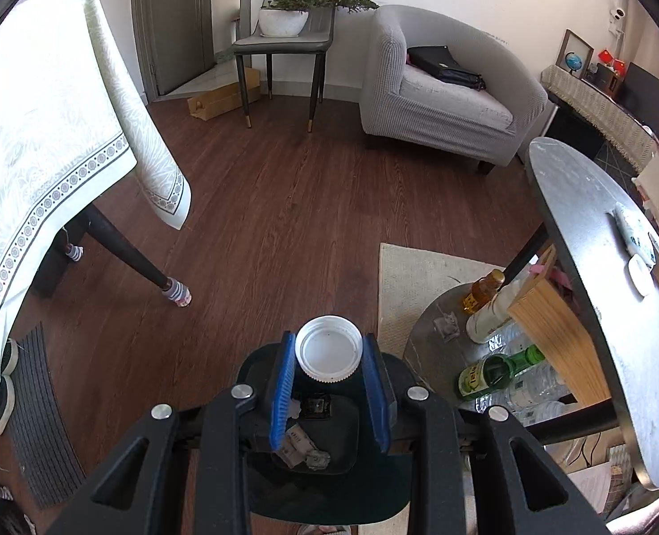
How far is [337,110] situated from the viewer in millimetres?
1311

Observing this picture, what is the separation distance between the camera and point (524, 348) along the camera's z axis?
12.88 inches

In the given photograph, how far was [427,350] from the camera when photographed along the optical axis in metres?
0.48

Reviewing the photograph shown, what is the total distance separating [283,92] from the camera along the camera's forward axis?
138.9 centimetres

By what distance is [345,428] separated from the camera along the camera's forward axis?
0.50 meters

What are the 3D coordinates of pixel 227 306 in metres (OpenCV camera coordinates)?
(-0.254, 0.095, 0.644)

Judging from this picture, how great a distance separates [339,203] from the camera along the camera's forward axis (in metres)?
0.88

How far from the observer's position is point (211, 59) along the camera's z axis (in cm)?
182.0

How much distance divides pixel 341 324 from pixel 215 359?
0.54 meters

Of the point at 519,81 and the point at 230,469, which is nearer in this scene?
the point at 230,469

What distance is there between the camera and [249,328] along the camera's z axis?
61.7 centimetres

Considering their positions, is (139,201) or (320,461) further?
(139,201)

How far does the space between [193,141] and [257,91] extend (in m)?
0.52

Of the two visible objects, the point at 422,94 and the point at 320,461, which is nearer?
the point at 320,461

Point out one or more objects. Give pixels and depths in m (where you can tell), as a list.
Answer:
- green cloth (41, 154)
- grey armchair (447, 96): 0.774 m
- dark green trash bin (331, 488): 0.415 m
- white plastic lid (329, 353): 0.125 m
- plant (286, 34)
- wooden box (549, 328): 0.242 m

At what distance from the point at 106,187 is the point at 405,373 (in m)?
0.35

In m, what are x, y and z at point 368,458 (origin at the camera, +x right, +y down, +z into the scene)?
(0.079, 0.385, 0.451)

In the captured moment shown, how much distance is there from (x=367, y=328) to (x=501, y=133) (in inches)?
36.29
